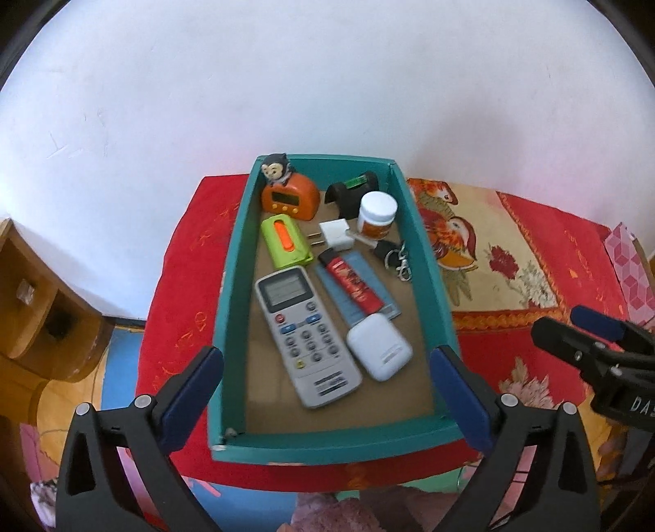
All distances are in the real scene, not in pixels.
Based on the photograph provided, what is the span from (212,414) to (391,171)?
1.090 feet

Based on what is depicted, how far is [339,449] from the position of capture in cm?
13.5

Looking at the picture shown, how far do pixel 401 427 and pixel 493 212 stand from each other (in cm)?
37.3

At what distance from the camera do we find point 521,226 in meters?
0.348

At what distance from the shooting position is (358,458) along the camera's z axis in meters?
0.134

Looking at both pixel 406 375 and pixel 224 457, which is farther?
pixel 406 375

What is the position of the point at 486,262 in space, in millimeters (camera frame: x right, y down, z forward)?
(215, -19, 297)

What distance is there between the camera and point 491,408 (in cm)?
5.7

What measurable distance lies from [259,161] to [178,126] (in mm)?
157

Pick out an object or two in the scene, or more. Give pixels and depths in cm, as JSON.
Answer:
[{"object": "teal box", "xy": [328, 444], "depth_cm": 14.5}]

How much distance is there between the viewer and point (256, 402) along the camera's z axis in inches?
7.56

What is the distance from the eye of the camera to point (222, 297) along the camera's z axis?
0.187 metres

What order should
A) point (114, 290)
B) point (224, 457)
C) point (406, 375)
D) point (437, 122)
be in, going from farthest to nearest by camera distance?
point (114, 290) > point (437, 122) > point (406, 375) > point (224, 457)

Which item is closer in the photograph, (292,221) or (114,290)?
(292,221)

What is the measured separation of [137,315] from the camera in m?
0.794

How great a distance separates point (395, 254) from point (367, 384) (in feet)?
0.464

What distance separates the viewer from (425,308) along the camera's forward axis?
0.229 meters

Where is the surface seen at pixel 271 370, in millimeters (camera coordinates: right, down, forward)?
(-50, 83, 208)
